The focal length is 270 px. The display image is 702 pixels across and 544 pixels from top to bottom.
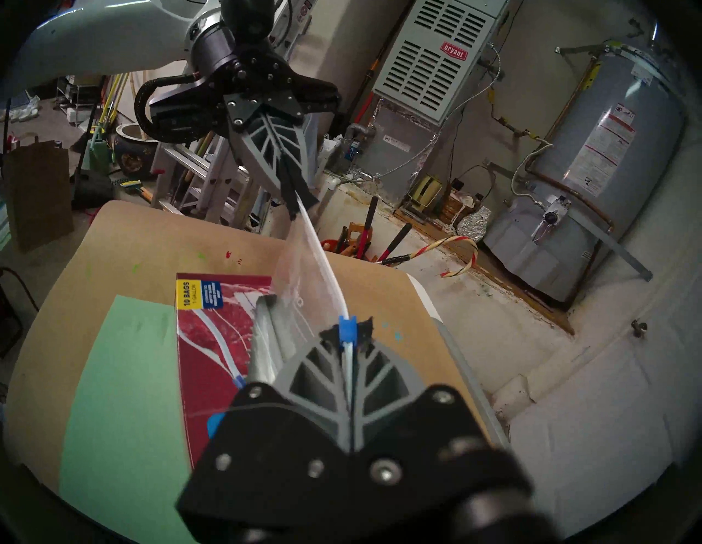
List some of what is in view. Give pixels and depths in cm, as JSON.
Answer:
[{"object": "zipper", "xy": [348, 329], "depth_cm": 11.5}]

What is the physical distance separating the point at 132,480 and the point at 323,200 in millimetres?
1372

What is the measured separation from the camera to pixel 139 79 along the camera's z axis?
5.174 ft

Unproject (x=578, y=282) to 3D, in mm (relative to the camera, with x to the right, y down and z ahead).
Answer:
(1199, 82, 1227)

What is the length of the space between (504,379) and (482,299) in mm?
544

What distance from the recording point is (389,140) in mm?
1341

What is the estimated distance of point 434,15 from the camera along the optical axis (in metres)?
0.919

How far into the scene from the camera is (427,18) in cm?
93.5

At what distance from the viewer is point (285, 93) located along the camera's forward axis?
0.615 ft

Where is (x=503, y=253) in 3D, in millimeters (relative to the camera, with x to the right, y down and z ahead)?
(806, -69, 1325)

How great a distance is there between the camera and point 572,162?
108.4cm

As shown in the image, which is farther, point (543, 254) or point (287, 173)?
point (543, 254)

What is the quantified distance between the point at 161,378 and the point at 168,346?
2.9 cm

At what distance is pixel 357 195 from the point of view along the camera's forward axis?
136.2cm

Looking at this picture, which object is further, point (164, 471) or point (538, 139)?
point (538, 139)

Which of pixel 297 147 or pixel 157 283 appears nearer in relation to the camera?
pixel 297 147

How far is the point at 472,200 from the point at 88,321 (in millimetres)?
1610

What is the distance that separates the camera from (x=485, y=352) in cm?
139.8
